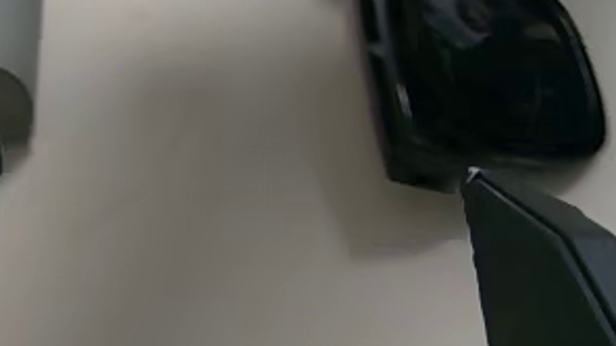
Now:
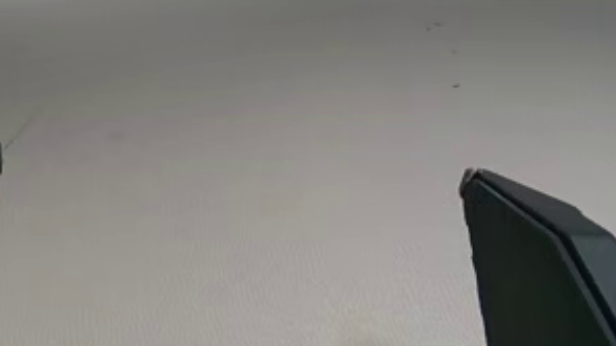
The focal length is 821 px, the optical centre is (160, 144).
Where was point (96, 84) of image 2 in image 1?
[238, 76]
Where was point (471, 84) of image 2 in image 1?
[598, 39]
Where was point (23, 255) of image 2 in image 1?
[220, 252]
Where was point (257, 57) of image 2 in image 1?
hidden
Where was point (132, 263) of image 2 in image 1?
[327, 248]
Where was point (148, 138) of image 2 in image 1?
[306, 125]
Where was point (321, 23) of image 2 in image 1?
out of view
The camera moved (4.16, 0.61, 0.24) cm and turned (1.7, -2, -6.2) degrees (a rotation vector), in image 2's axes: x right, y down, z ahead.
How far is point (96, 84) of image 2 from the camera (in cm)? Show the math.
In image 1: (238, 76)
Lens distortion: small
Without the rotation = (238, 76) rotated by (-1.7, 2, 6.2) degrees = (272, 111)
Shift in x = 272 − 96 = 176 px
Pixels from centre = 272 − 160 = 112 px
Depth = (focal length × move right − pixels from centre × move ahead) ÷ shift = (821 × 4.16 − 112 × 0.24) ÷ 176 = (3415.36 − 26.88) ÷ 176 = 3388.48 ÷ 176 = 19.3 cm
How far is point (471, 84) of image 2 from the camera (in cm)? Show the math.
In image 1: (598, 39)
Lens distortion: small
Without the rotation = (598, 39) rotated by (-1.7, 2, 6.2) degrees = (642, 112)
Shift in x = 642 − 471 = 171 px
Pixels from centre = 642 − 160 = 482 px
Depth = (focal length × move right − pixels from centre × move ahead) ÷ shift = (821 × 4.16 − 482 × 0.24) ÷ 171 = (3415.36 − 115.68) ÷ 171 = 3299.68 ÷ 171 = 19.3 cm
